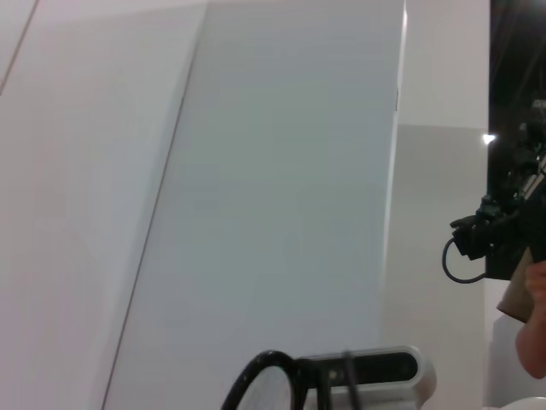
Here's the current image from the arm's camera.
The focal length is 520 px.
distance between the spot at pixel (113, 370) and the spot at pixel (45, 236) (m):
0.272
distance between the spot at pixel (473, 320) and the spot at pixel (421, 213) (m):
0.393
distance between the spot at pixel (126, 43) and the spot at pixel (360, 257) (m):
0.472
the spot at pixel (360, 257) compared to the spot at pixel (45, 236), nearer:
spot at pixel (45, 236)
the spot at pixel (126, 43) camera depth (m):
0.770
